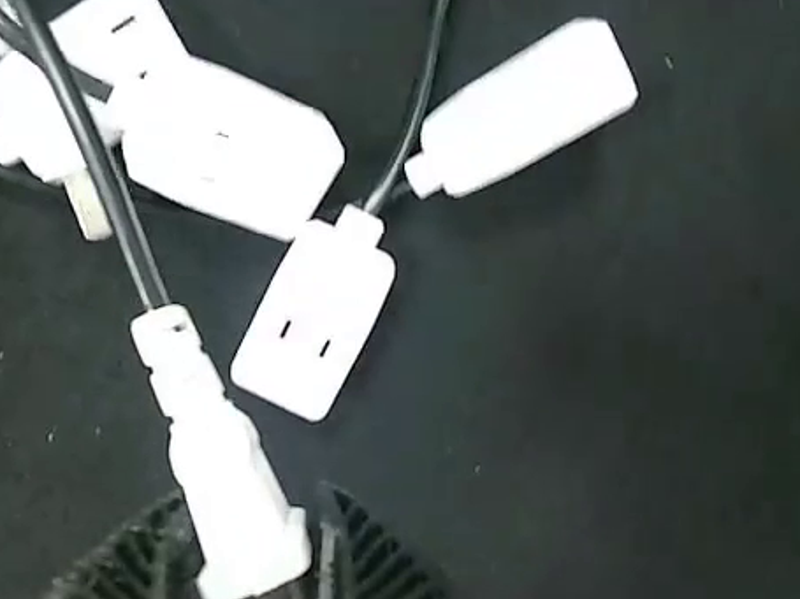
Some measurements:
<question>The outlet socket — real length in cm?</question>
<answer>5.7</answer>
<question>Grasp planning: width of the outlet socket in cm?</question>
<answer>3.0</answer>
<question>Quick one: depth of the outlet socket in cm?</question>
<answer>21.2</answer>
